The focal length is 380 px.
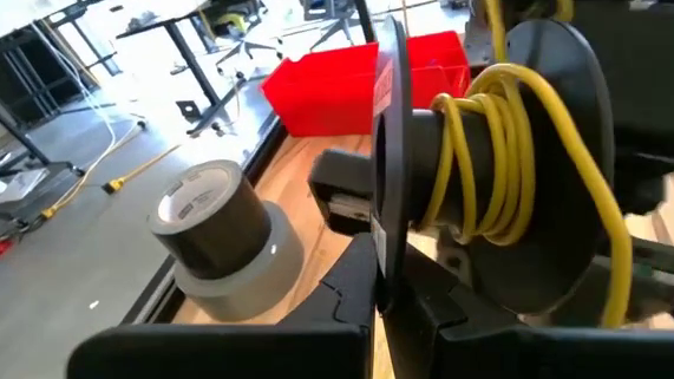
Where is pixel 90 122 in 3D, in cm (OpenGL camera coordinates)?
(-250.6, 68.4, -383.1)

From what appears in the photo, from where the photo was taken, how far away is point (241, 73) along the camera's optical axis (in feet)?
11.289

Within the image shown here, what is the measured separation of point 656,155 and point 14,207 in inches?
137.34

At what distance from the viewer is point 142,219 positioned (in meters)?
2.200

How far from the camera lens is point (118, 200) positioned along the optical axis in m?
2.453

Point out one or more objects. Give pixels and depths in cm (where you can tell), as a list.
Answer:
- black spool (562, 156): 8.6 cm
- yellow cord (471, 151)

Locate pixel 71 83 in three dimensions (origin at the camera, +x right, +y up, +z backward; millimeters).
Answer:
(-2619, 1048, -3712)

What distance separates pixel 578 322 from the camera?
12.6 centimetres

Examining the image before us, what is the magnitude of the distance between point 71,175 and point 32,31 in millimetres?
1566

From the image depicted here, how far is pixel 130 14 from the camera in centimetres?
236.9

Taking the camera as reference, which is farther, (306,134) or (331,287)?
(306,134)

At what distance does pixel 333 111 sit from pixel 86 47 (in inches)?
162.03

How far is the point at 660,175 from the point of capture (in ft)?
0.402

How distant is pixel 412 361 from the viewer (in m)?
0.070

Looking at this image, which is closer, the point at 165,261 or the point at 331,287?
the point at 331,287

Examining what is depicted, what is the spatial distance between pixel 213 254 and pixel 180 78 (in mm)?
3860

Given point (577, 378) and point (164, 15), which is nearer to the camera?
point (577, 378)

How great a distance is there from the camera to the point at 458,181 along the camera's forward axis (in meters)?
0.097
